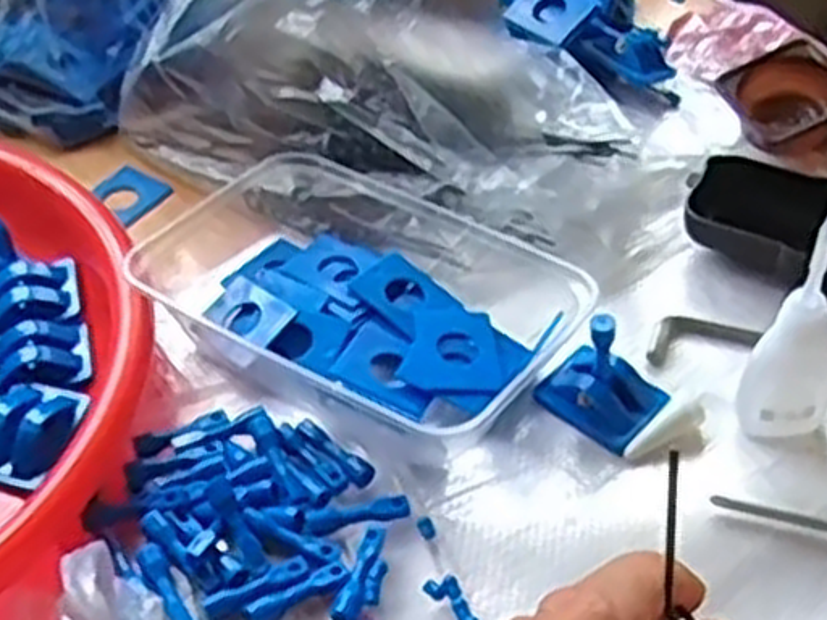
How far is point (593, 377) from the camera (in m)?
0.42
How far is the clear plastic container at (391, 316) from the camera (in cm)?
48.4
